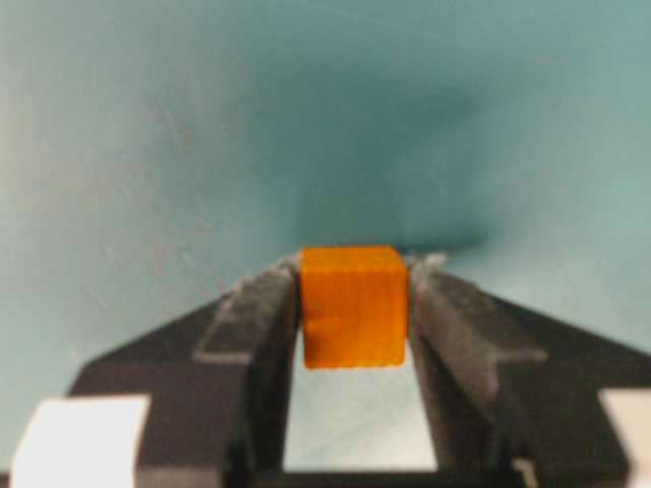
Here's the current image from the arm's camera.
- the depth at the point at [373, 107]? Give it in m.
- 0.168 metres, roughly.
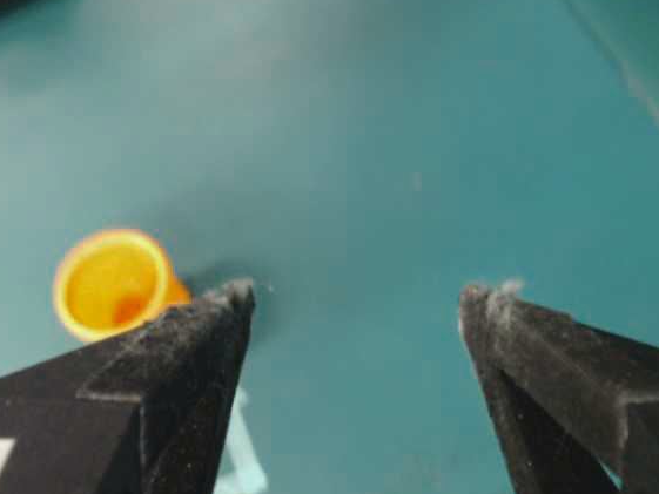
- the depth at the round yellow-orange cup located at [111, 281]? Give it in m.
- 0.414 metres, roughly.
